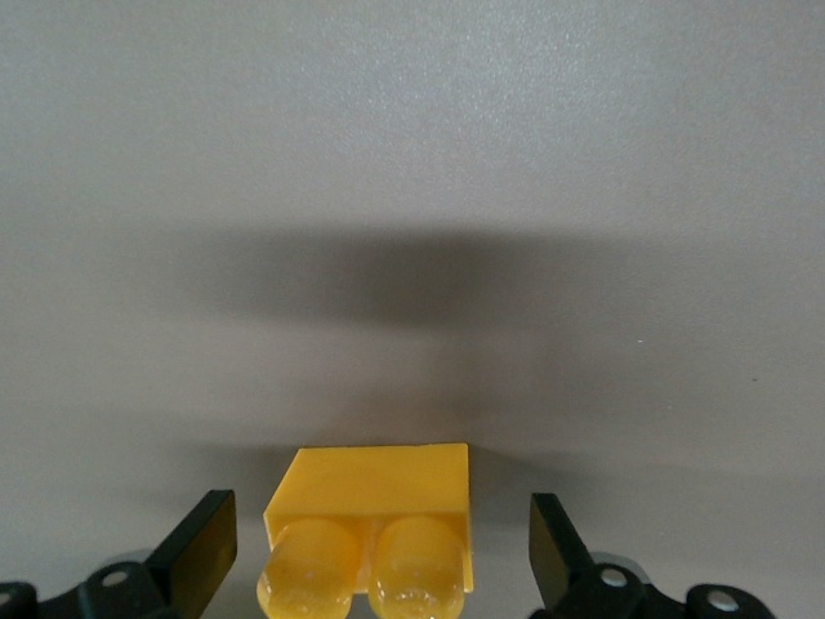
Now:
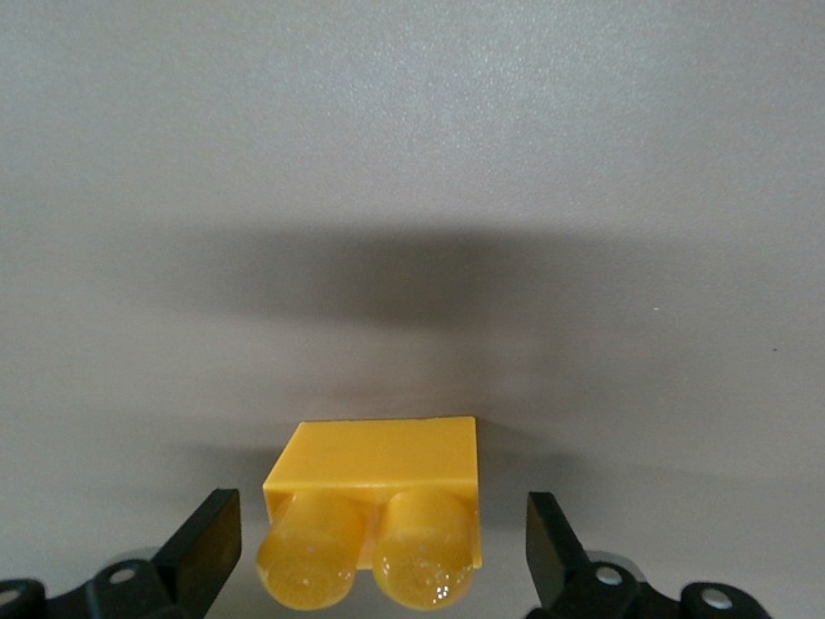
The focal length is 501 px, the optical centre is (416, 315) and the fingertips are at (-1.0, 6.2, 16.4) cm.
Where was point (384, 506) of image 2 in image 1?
[379, 533]
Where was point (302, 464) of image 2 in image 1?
[301, 492]
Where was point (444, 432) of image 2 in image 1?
[437, 460]
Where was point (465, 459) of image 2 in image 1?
[458, 487]
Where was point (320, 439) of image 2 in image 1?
[318, 466]
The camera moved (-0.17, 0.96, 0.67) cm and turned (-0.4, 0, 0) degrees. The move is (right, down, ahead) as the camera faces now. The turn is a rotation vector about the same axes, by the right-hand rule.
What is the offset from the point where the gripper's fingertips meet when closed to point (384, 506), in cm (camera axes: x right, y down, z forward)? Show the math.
Same point in image 1: (379, 533)
Lens distortion: small
Without the rotation = (379, 533) rotated by (0.4, 0, 0) degrees = (379, 529)
Parallax in y = 529 − 506 = 23 px
Pixels from centre = 529 − 315 = 214 px
Depth = (focal length × move down − pixels from centre × move ahead) ÷ parallax = (501 × 0.96 − 214 × 0.67) ÷ 23 = (480.96 − 143.38) ÷ 23 = 337.58 ÷ 23 = 14.7 cm
Right of the camera = (x − centre x) × depth ÷ focal length = (384 − 416) × 14.7 ÷ 501 = -0.9 cm
Down from the camera = (y − centre y) × depth ÷ focal length = (506 − 315) × 14.7 ÷ 501 = 5.6 cm
From the fingertips = (right, down, depth) − fingertips = (-0.9, 5.6, 14.7) − (-1.0, 6.2, 16.4) = (0.1, -0.6, -1.7) cm
Between the fingers? yes
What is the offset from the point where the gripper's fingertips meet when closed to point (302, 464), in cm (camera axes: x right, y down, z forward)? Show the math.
Same point in image 1: (301, 492)
Lens distortion: small
Without the rotation = (301, 492) rotated by (0.4, 0, 0) degrees = (301, 488)
Parallax in y = 488 − 464 = 24 px
Pixels from centre = 488 − 315 = 173 px
Depth = (focal length × move down − pixels from centre × move ahead) ÷ parallax = (501 × 0.96 − 173 × 0.67) ÷ 24 = (480.96 − 115.91) ÷ 24 = 365.05 ÷ 24 = 15.2 cm
Right of the camera = (x − centre x) × depth ÷ focal length = (302 − 416) × 15.2 ÷ 501 = -3.5 cm
Down from the camera = (y − centre y) × depth ÷ focal length = (464 − 315) × 15.2 ÷ 501 = 4.5 cm
From the fingertips = (right, down, depth) − fingertips = (-3.5, 4.5, 15.2) − (-1.0, 6.2, 16.4) = (-2.5, -1.7, -1.2) cm
Between the fingers? no
